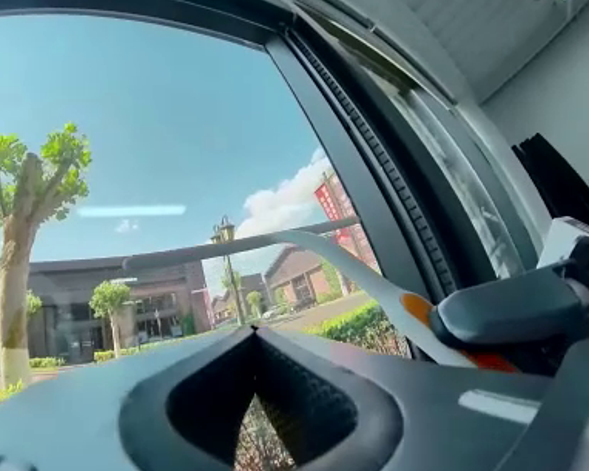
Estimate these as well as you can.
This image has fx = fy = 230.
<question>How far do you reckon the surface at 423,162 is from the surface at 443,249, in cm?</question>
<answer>12 cm.</answer>
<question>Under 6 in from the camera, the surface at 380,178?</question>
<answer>No.</answer>
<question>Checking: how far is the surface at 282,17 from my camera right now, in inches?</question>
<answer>15 in.</answer>
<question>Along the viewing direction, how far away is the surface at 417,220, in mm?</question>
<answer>282 mm.</answer>
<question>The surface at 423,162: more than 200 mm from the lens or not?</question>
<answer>Yes.</answer>
